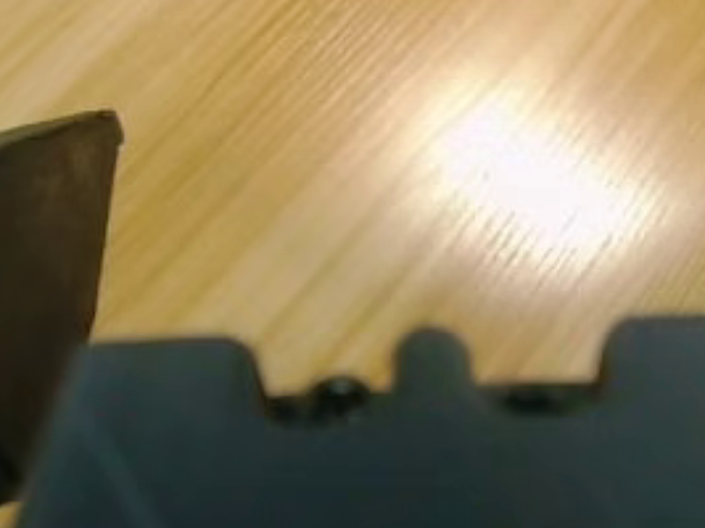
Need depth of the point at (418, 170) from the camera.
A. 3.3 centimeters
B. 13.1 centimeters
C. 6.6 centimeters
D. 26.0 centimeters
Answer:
D
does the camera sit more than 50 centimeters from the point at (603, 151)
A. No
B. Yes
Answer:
A
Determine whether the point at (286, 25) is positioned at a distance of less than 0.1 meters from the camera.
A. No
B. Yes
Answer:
A
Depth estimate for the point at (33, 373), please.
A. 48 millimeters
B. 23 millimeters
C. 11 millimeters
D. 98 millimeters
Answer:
D
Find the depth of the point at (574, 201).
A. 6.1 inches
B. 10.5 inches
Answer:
B
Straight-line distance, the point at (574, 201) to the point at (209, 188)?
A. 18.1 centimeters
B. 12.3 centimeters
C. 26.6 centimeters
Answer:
B
